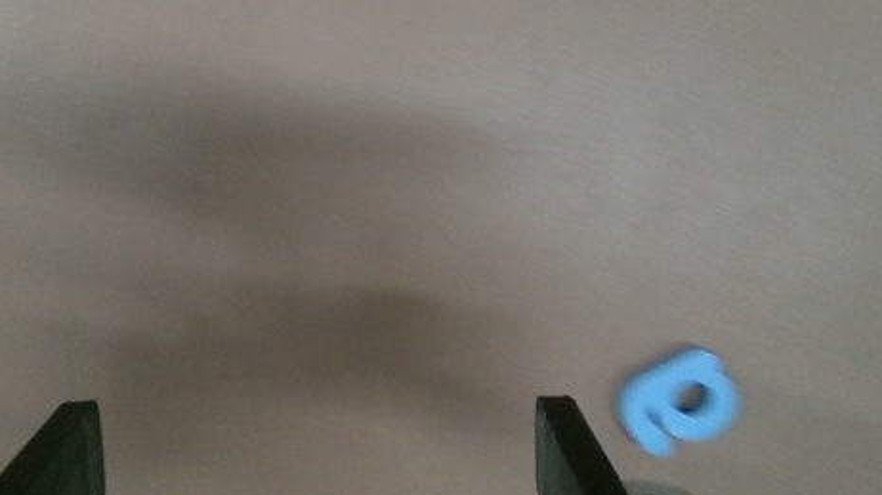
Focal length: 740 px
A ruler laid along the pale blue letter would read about 0.036 m.
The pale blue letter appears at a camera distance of 0.226 m.
